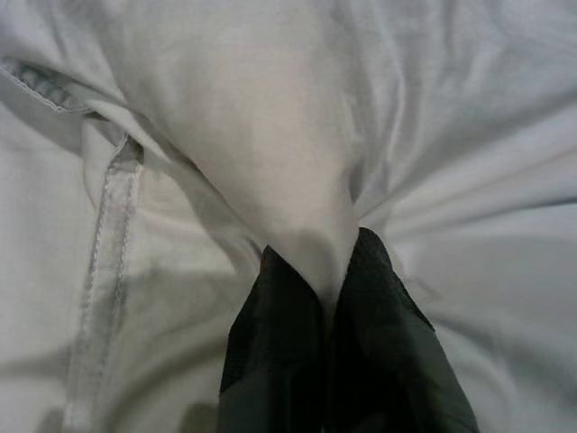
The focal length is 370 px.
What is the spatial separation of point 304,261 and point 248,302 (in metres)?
0.012

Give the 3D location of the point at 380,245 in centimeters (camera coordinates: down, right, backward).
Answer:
(0.5, 1.6, -6.7)

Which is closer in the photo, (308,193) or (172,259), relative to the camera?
(308,193)

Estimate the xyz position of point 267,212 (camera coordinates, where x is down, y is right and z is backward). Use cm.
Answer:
(-0.1, -0.4, -6.4)

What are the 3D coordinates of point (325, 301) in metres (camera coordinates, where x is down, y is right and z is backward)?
(0.015, 0.006, -0.065)

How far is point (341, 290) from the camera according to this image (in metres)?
0.062

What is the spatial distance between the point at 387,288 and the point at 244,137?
3.5 cm

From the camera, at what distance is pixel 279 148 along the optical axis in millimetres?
64

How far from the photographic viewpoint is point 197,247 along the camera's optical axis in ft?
0.344

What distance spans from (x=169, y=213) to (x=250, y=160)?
0.164ft

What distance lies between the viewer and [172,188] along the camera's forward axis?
0.104 m

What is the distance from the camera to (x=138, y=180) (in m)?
0.102

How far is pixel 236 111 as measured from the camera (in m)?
0.065

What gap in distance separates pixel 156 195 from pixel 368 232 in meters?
0.066

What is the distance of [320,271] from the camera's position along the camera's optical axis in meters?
0.064

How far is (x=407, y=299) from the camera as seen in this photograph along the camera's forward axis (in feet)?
0.202

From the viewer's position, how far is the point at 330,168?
0.066 metres

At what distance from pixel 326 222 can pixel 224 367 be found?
30 millimetres
